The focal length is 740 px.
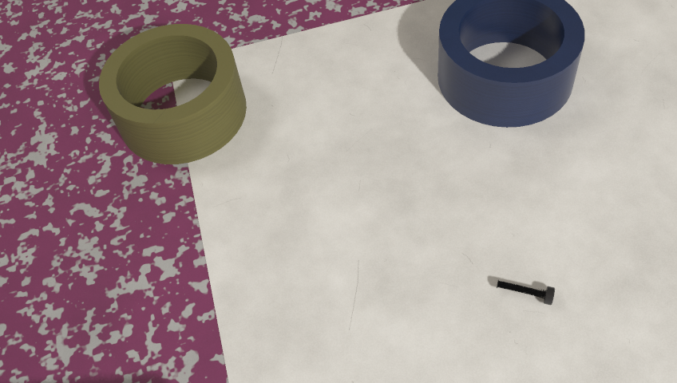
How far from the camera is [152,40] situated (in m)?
0.569

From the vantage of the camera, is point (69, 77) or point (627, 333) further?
point (69, 77)

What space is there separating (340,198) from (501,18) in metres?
0.198

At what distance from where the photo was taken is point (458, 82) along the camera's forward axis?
53.9cm

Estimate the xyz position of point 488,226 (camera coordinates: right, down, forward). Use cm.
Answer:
(10.3, 2.4, 50.3)

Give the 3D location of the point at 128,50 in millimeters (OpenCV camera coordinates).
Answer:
(-160, -108, 565)

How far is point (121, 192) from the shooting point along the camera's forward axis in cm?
54.8

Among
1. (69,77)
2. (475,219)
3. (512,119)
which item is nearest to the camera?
(475,219)

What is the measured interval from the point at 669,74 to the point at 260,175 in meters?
0.322

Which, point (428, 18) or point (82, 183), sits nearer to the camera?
point (82, 183)

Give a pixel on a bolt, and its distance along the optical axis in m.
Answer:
[533,291], 0.465 m

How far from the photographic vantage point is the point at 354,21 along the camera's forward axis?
2.074 feet

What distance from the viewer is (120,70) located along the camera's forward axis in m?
0.557

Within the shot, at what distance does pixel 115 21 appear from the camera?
660 millimetres

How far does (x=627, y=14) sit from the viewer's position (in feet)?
1.995

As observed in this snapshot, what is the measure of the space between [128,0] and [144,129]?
8.04 inches

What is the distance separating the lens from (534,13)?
0.568 m

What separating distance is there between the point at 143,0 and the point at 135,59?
5.02 inches
